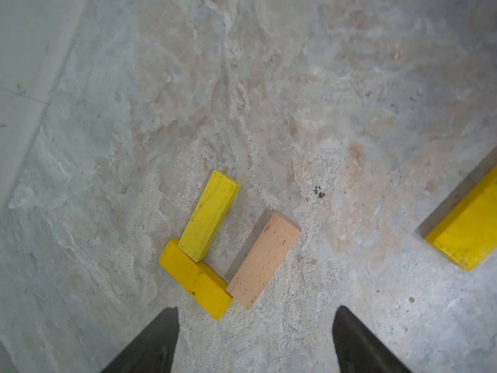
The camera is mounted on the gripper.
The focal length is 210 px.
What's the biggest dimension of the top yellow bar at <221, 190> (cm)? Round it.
It's 9 centimetres long.
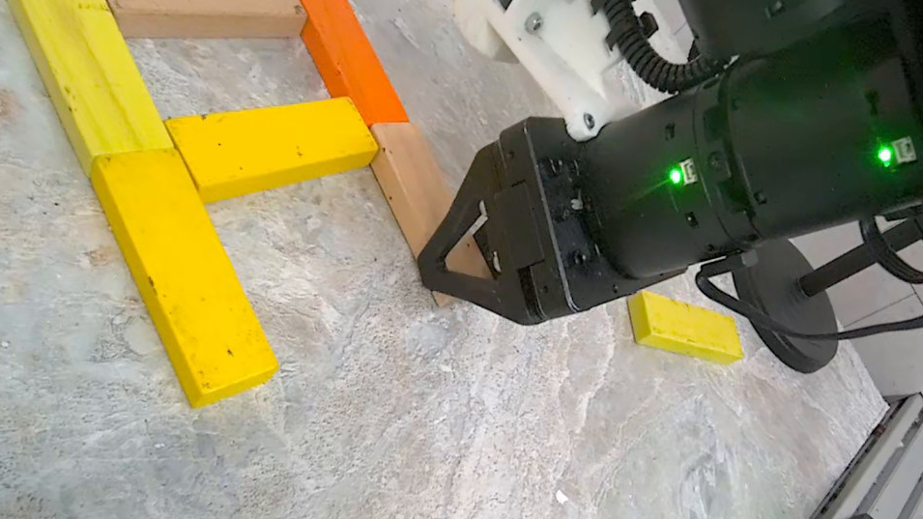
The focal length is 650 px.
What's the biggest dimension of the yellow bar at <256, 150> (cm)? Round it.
It's 8 centimetres long.
